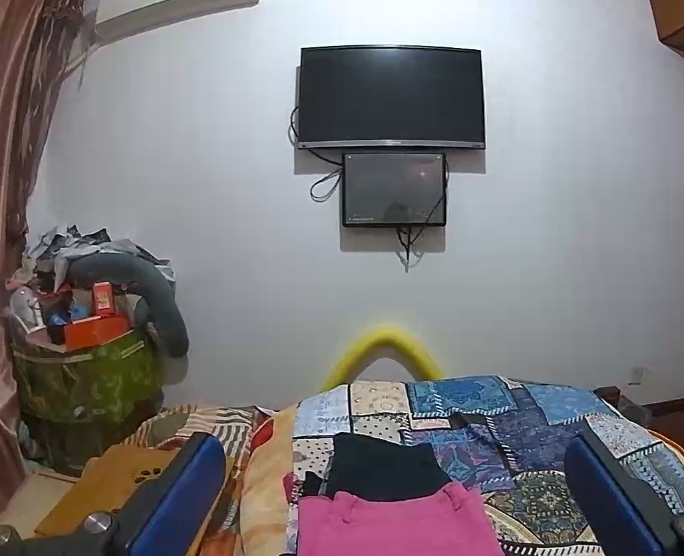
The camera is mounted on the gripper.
viewer distance to pixel (x=170, y=28) (millimetres) = 1579
farther target (pixel (x=329, y=133), pixel (x=407, y=544)) = pixel (x=329, y=133)
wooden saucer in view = Nope
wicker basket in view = Nope
